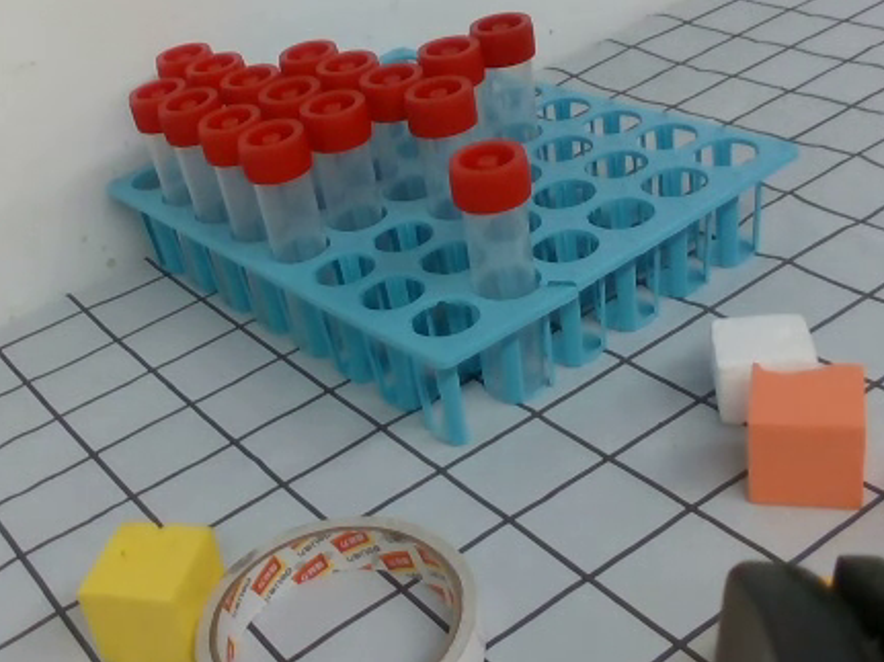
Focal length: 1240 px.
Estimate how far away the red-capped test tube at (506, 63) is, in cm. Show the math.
Real span ≈ 5.0 cm
Endpoints: (500, 15), (515, 125)
Span in pixels = √((515 - 500)² + (125 - 15)²) = 111 px
Depth = focal length × real span / span in pixels = 1240 × 5.0 / 111 = 55.9 cm
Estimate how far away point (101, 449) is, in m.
0.53
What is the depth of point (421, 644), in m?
0.40
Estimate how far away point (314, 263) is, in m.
0.53
